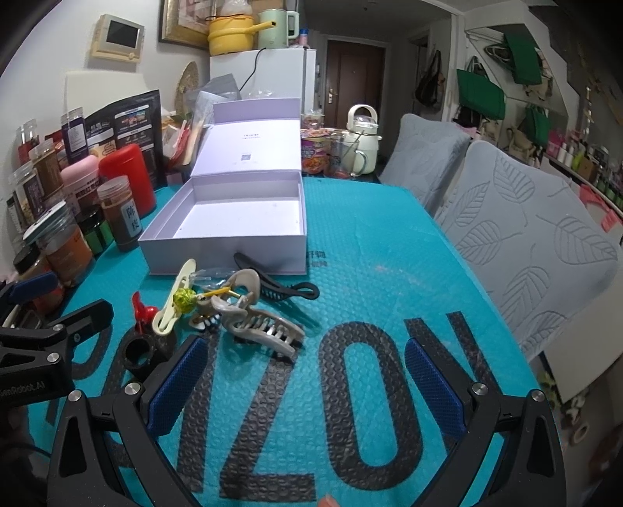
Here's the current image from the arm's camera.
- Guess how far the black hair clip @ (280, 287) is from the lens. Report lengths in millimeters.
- The camera is 258 millimeters from the black hair clip @ (280, 287).
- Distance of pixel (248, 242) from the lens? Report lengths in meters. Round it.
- About 0.27 meters from the camera.
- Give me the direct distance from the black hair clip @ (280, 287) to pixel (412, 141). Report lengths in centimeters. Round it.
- Roughly 87 centimeters.
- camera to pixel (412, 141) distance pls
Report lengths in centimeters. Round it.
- Looks like 80 centimeters.
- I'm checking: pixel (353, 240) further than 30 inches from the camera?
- no
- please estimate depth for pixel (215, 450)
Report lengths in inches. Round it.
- Close to 6 inches.
